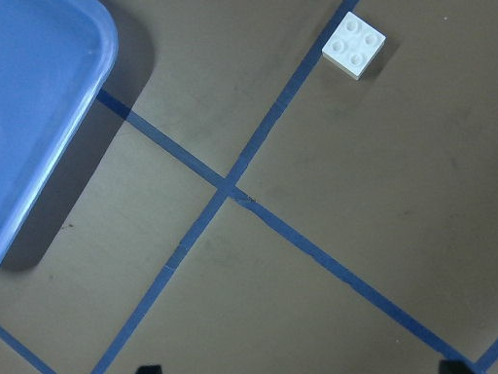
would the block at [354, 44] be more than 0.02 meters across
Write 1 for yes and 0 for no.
1
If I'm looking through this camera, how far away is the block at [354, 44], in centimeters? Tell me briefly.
The distance from the camera to the block at [354, 44] is 31.4 centimeters.
